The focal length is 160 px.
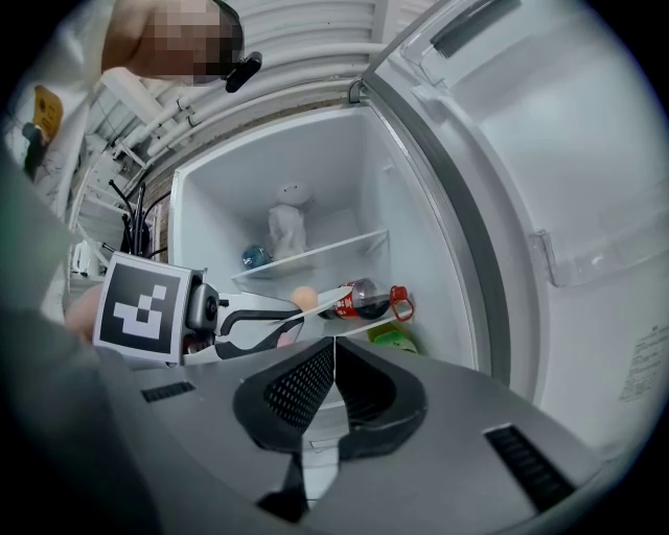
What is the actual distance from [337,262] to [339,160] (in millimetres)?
377

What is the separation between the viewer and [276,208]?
1.461 ft

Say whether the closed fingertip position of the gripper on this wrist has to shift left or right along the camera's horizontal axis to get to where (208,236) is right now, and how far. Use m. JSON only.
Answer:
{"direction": "left", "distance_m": 0.282}

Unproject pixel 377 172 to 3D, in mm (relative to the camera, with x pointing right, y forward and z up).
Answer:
(93, 314, 203)

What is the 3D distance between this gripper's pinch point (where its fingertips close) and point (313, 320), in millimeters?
520

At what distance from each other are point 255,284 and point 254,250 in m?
0.141

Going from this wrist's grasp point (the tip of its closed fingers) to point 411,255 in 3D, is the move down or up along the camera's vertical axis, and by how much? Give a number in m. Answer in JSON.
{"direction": "up", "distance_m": 0.072}

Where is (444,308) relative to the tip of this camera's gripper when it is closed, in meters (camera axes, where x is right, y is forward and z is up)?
(0.191, 0.126, -0.021)

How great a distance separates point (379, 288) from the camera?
38.9 centimetres

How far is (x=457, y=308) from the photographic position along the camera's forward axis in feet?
0.665

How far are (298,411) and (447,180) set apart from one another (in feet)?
0.827

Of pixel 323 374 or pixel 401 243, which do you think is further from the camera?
pixel 401 243

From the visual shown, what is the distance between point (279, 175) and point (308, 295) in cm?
31.3

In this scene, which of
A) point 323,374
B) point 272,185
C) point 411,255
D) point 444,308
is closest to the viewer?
point 323,374

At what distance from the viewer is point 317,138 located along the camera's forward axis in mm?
283

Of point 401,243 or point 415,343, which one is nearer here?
point 401,243

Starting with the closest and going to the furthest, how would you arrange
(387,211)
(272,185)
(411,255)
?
(411,255), (387,211), (272,185)

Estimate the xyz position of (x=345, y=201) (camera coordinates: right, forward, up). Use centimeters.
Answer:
(3.7, 57.1, 24.1)

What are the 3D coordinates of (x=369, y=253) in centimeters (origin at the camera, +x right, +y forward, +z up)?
(12.5, 57.5, 4.4)

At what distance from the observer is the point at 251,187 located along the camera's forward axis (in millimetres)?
358

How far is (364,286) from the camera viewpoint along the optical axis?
15.24 inches

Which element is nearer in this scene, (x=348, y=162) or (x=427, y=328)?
(x=427, y=328)

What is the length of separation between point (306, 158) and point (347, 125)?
11.8 centimetres

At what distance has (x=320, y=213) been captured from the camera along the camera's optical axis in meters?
0.616

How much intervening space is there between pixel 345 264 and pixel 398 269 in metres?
0.286

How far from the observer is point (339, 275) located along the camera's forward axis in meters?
0.628

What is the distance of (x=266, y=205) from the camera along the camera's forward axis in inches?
17.66
